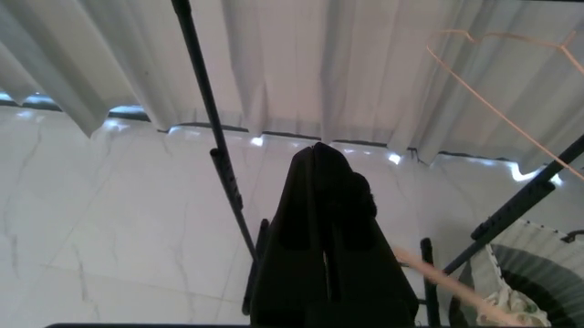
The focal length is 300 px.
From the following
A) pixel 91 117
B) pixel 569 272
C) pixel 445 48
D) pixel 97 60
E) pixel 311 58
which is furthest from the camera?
pixel 91 117

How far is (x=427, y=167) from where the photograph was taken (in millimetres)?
1564

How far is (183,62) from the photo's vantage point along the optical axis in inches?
56.44

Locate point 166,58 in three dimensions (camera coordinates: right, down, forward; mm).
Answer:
(-606, -531, 1434)

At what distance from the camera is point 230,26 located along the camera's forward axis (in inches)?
47.41

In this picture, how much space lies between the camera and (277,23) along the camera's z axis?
1192mm

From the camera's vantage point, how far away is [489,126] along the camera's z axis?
1395mm

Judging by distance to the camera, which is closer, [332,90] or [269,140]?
[332,90]

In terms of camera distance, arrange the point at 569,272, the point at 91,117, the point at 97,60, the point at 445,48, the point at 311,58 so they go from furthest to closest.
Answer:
the point at 91,117
the point at 97,60
the point at 311,58
the point at 445,48
the point at 569,272

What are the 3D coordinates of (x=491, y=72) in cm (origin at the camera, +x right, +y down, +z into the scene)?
(80.5, -37.9, 116.6)

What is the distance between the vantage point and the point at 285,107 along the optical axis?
5.241ft

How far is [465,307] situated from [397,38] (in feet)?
3.31

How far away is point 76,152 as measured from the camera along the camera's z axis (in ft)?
5.47

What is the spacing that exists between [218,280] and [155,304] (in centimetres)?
26.0

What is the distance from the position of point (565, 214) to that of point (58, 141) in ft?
8.95

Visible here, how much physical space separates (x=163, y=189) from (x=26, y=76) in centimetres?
116.5

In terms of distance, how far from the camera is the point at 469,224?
1.37m

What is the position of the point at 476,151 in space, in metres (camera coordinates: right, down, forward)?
(0.987, -0.080, 1.546)

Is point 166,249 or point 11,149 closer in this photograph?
point 166,249

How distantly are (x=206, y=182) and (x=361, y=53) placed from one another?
97.4cm

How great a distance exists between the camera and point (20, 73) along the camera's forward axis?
1717mm

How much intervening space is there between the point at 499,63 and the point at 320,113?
2.505 ft

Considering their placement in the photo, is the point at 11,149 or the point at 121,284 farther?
the point at 11,149
